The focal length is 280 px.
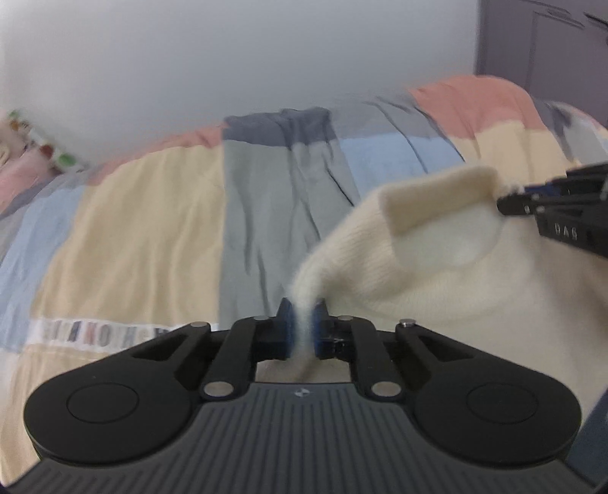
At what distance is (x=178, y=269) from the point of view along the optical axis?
9.16 inches

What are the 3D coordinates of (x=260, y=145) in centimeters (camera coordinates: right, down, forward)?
(-5.4, -11.3, 34.6)

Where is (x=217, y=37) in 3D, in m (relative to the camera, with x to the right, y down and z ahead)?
(-0.335, -0.768, 0.878)

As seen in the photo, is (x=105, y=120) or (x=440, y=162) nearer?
(x=440, y=162)

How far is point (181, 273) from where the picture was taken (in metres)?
0.23

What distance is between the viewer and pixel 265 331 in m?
0.10

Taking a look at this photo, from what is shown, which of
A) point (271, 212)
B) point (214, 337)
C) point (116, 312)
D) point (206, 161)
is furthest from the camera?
point (206, 161)

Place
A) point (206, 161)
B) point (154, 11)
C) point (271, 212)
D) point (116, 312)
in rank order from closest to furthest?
1. point (116, 312)
2. point (271, 212)
3. point (206, 161)
4. point (154, 11)

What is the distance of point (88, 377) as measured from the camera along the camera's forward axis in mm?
51

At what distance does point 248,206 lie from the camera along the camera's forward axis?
278 millimetres

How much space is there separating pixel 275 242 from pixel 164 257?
0.346ft

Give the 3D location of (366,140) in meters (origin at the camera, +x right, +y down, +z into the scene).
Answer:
(0.077, -0.117, 0.337)

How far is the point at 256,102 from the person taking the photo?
111.6 centimetres

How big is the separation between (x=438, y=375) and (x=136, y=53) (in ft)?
4.27

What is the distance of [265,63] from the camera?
3.281ft

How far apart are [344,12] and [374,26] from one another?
0.484 feet

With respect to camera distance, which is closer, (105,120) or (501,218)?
(501,218)

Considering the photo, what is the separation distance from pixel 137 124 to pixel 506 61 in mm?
1871

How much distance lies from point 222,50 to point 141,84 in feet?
1.21

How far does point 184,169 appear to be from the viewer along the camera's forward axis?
31.7cm

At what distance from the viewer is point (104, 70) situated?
0.83 m

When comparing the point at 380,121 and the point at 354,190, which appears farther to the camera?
the point at 380,121

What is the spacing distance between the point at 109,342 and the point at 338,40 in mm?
1229
